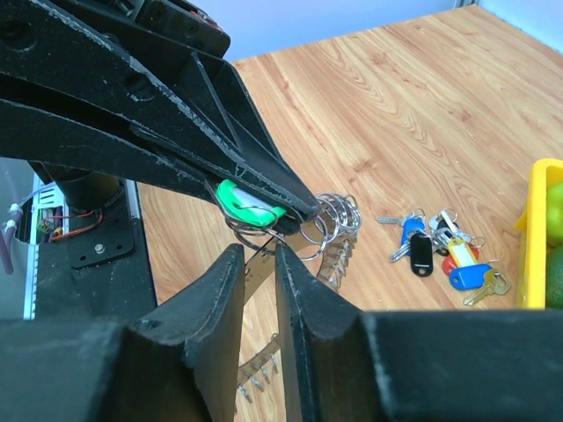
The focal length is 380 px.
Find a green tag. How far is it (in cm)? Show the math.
Pixel: (244, 208)
Edges: (217, 191), (273, 221)
Span in the image = √((273 - 217)² + (221 - 191)²) = 64 px
True span ≈ 2.2 cm
Distance = focal length · true span / span in the image = 380 · 2.2 / 64 = 13.1 cm
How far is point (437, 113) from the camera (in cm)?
54.2
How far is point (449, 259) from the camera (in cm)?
38.6
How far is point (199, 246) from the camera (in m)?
0.42
